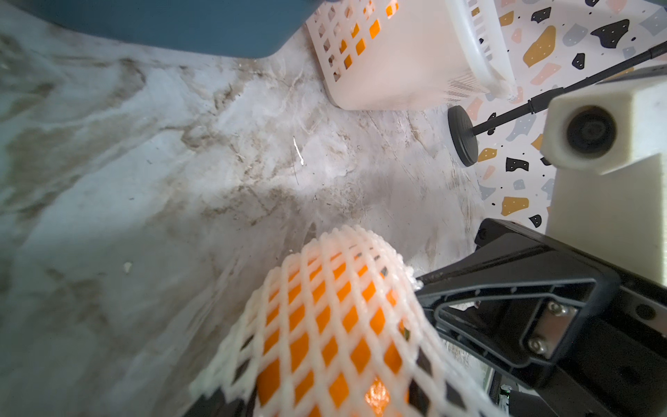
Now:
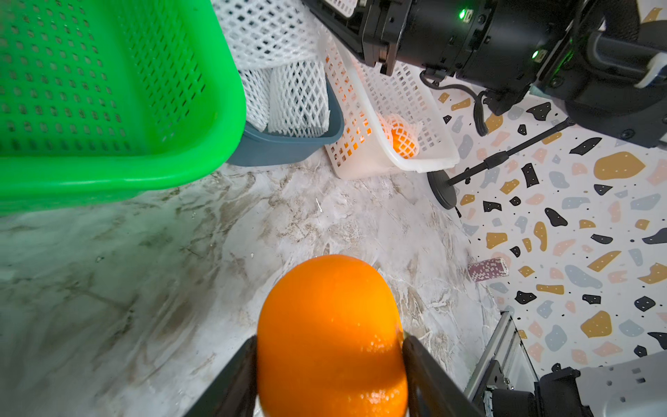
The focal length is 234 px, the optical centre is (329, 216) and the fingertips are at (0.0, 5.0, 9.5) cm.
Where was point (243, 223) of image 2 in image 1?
[103, 184]
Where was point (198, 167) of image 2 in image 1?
out of view
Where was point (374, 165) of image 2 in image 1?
[411, 73]
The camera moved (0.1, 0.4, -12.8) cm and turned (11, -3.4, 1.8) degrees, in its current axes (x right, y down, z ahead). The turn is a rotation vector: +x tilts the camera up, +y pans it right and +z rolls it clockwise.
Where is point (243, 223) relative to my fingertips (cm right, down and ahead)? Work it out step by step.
Same point in image 1: (103, 184)
Lens distortion: small
With the camera's turn undone = (103, 184) rotated by (-11, 3.4, -1.8) degrees = (129, 236)
Disparity in x = 129 - 243 = -114 px
Pixels from centre = 129 - 329 = -200 px
Depth = (focal length * move right - pixels from centre * move ahead) / disparity = (234 * 0.1 - (-200) * (-12.8)) / (-114) = (23.4 - 2560) / (-114) = -2536.6 / (-114) = 22.3 cm
Right of the camera = (x - centre x) * depth / focal length = (243 - 329) * 22.3 / 234 = -8.2 cm
Down from the camera = (y - centre y) * depth / focal length = (223 - 216) * 22.3 / 234 = 0.7 cm
From the fingertips = (right, down, depth) - fingertips = (-8.2, 0.7, 22.3) - (0.0, 5.0, 9.5) = (-8.2, -4.3, 12.8) cm
Between the fingers? no
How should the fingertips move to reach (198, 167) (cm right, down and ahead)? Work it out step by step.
Same point in image 1: out of view, so can't triangulate
Depth ≈ 11.5 cm
Right of the camera = (x - centre x) * depth / focal length = (198 - 329) * 11.5 / 234 = -6.4 cm
Down from the camera = (y - centre y) * depth / focal length = (167 - 216) * 11.5 / 234 = -2.4 cm
From the fingertips = (right, down, depth) - fingertips = (-6.4, -2.4, 11.5) - (0.0, 5.0, 9.5) = (-6.4, -7.4, 2.0) cm
Between the fingers? no
